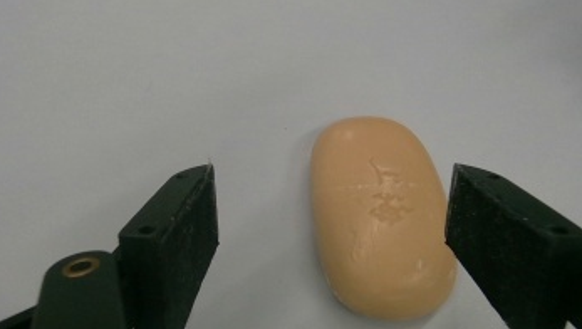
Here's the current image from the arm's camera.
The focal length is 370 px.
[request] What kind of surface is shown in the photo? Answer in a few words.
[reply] A plain, pale grey surface
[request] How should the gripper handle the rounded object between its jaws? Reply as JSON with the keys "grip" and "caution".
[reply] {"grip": "close the jaws gently on its two long sides", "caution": "it may be slippery, especially if wet, and squeezing hard could mark it"}
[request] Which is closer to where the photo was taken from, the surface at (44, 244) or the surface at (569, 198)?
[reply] The surface at (44, 244).
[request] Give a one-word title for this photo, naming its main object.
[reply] Soap
